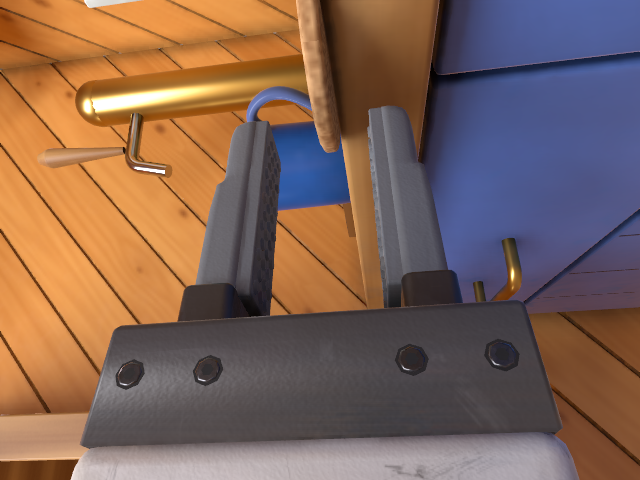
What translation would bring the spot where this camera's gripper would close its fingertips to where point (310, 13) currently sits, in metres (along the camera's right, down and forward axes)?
(-0.003, -0.032, -0.006)

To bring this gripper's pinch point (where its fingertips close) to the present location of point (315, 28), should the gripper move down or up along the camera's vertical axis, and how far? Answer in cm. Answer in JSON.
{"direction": "up", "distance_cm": 2.9}

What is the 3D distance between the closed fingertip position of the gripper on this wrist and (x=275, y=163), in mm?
16

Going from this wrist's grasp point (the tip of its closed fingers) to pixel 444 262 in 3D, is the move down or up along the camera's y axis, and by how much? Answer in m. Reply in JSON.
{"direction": "down", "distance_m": 0.034}

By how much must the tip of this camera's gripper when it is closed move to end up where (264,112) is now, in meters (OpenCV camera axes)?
(-0.105, -0.210, 0.704)

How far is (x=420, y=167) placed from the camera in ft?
0.337

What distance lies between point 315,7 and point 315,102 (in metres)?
0.026

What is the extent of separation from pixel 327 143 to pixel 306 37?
40 millimetres

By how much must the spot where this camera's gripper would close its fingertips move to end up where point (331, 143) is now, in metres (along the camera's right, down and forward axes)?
(0.003, -0.004, 0.028)

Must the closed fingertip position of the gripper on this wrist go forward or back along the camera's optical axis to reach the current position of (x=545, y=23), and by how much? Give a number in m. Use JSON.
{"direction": "forward", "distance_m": 0.024}

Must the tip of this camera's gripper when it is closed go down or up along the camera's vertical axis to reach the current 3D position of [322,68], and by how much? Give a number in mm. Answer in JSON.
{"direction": "up", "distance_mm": 20}

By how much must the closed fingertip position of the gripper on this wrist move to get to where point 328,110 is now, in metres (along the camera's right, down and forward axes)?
(0.002, -0.011, 0.012)

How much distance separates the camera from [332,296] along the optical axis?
685mm

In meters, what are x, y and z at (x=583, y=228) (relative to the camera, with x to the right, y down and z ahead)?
(0.194, -0.008, 0.326)

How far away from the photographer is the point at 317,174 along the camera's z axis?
14.57 inches

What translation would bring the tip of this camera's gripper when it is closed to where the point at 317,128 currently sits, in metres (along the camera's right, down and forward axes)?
(-0.001, -0.007, 0.019)

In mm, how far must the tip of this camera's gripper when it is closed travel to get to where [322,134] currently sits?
22

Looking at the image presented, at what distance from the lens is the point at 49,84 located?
0.933 m

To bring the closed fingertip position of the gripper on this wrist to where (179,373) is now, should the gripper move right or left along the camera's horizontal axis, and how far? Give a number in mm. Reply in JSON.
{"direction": "left", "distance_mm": 23}
